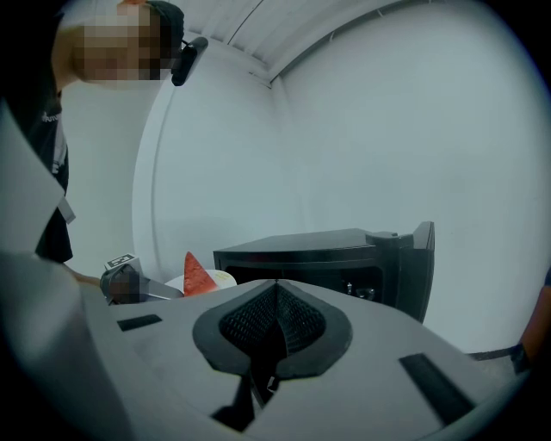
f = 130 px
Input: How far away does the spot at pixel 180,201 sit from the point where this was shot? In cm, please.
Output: 58.5cm
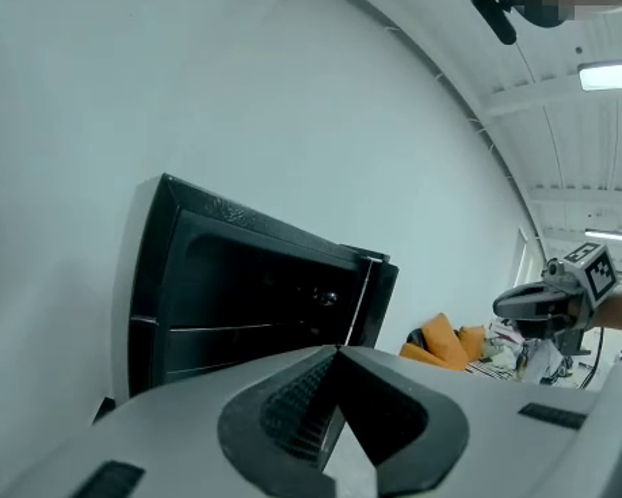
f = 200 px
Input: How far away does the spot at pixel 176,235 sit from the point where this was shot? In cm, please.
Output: 15.5cm
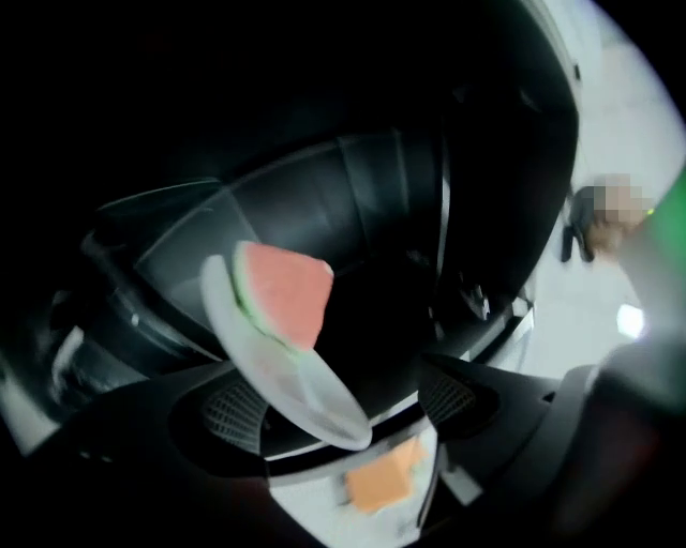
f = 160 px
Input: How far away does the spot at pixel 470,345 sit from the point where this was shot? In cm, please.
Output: 22.0cm
